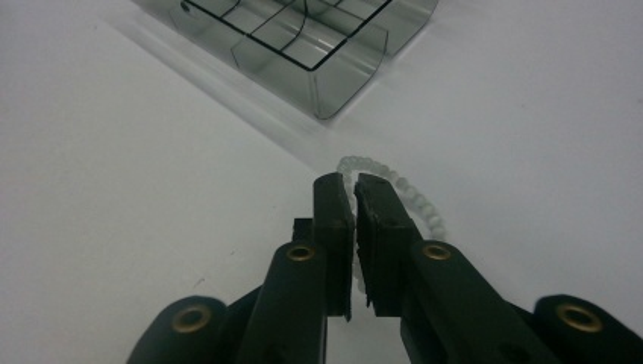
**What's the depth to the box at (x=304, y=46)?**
209 mm

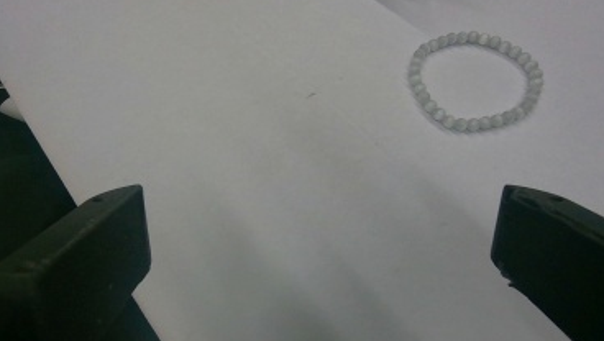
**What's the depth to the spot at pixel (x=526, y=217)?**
84 mm

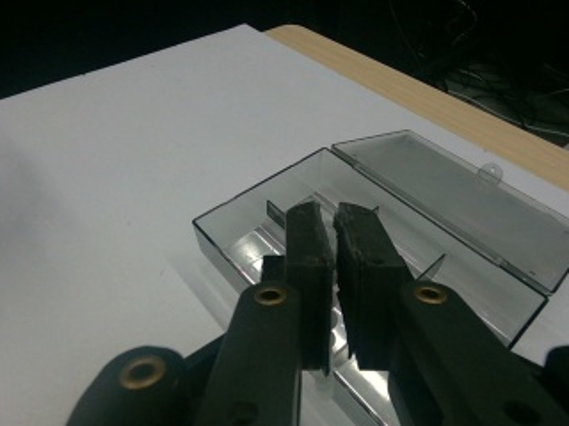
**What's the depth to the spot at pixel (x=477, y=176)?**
346 mm

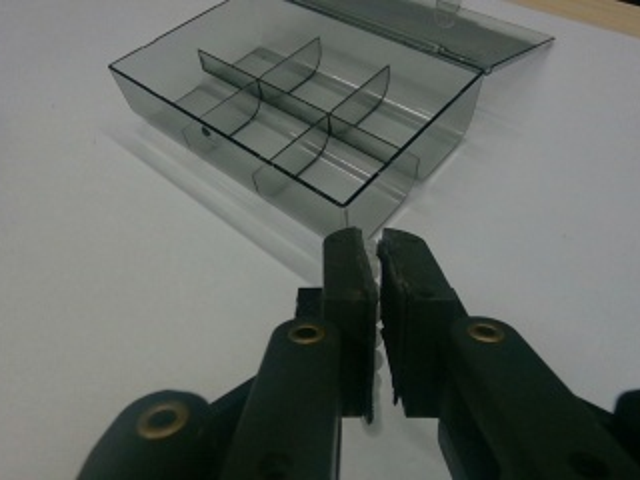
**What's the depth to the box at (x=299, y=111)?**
270 mm

